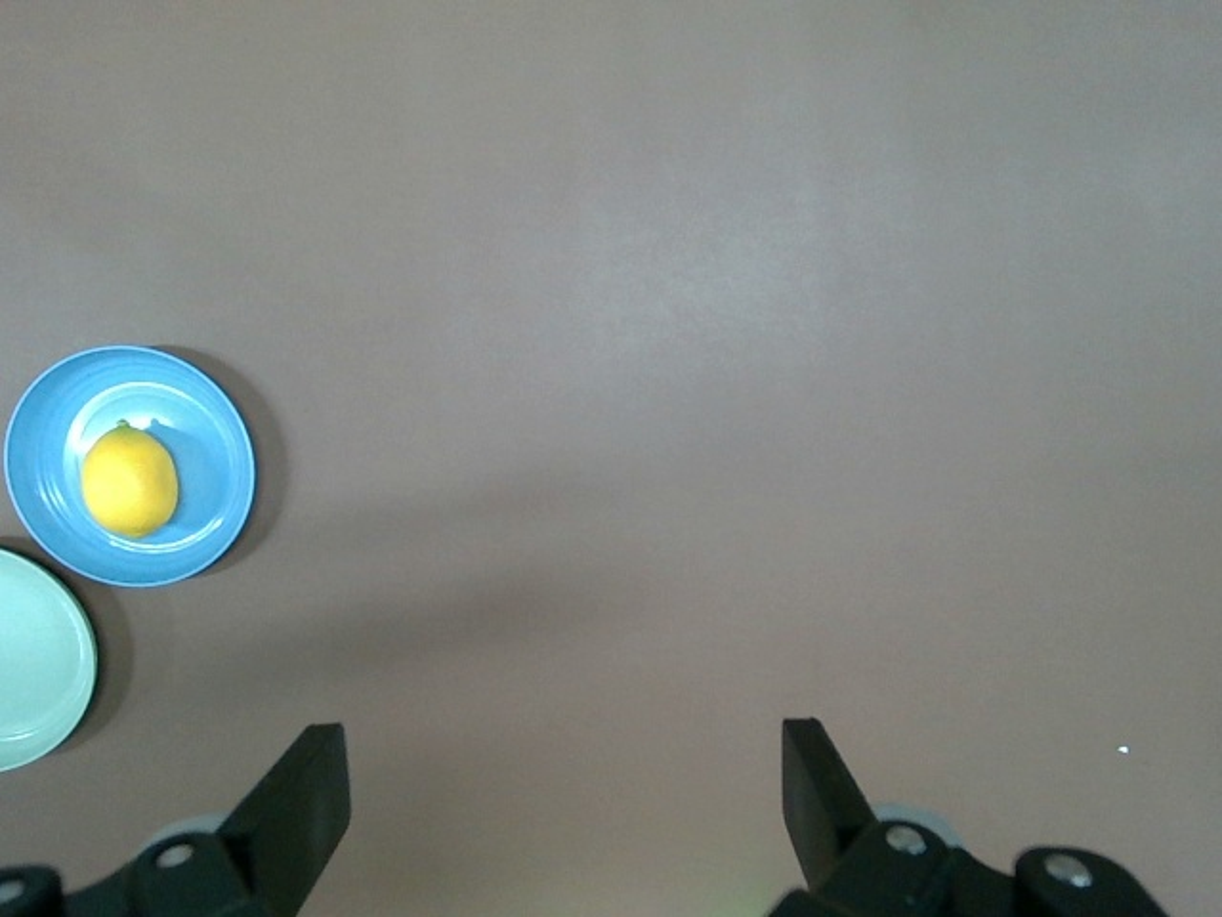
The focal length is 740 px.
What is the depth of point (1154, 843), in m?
0.685
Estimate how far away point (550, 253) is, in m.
0.605
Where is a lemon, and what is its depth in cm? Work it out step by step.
Pixel: (130, 478)
Opposite edges: (92, 446), (167, 522)
Apparent span = √((167 - 92)² + (522 - 446)²) = 107 px
True span ≈ 7.8 cm
Depth = focal length · true span / apparent span = 740 · 7.8 / 107 = 53.9 cm
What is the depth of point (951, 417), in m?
0.631
